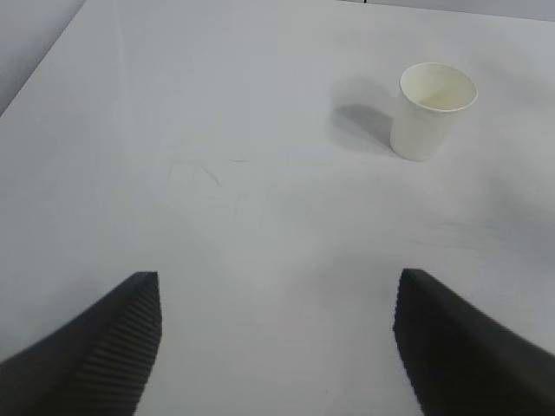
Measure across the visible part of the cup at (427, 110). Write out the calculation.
Physical span ≈ 6.2 cm
Edge pixels: (400, 91), (452, 129)
Span in the image = √((452 - 400)² + (129 - 91)²) = 64 px
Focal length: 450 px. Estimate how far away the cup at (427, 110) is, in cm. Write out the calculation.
Depth = focal length × physical span / span in the image = 450 × 6.2 / 64 = 43.6 cm
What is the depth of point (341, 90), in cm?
54.0
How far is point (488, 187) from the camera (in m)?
0.458
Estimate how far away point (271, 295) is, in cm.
38.4
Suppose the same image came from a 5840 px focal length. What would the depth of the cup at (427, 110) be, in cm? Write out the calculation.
Depth = focal length × physical span / span in the image = 5840 × 6.2 / 64 = 565.8 cm
